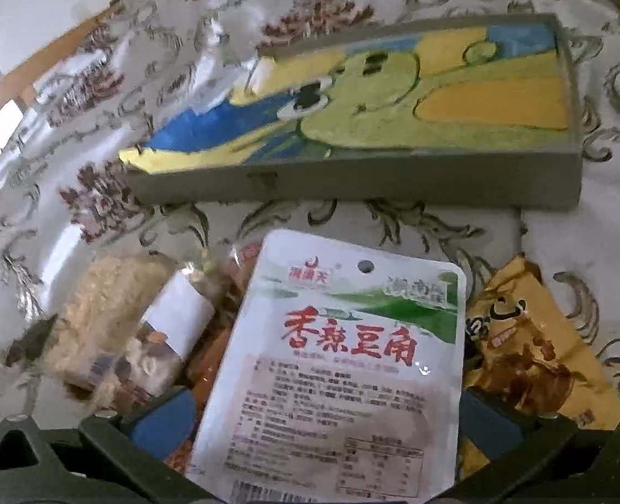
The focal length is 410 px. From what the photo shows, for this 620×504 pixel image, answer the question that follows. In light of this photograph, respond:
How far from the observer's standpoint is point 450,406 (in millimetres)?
140

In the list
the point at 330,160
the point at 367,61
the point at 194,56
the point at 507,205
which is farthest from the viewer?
the point at 194,56

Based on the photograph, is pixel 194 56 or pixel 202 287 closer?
pixel 202 287

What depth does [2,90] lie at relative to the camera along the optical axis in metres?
0.569

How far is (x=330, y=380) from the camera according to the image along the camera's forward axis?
6.04 inches

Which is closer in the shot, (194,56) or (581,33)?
(581,33)

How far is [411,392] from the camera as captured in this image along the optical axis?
0.477 ft

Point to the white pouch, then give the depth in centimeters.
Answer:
(344, 369), 15.5 centimeters

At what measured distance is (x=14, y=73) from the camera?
23.49 inches

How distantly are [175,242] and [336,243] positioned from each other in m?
0.149

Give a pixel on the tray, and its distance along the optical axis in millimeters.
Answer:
[377,183], 229 millimeters

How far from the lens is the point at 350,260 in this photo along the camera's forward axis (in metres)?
0.188

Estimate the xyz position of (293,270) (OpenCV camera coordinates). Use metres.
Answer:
(-0.008, 0.008, 0.188)

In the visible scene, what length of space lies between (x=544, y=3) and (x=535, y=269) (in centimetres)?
36.2

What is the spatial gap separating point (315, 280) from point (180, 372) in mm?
82

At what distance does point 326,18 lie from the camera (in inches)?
19.52

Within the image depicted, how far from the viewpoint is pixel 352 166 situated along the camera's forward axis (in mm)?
226

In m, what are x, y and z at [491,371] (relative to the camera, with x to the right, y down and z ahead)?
(0.068, 0.044, 0.139)

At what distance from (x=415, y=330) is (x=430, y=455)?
5.2 cm
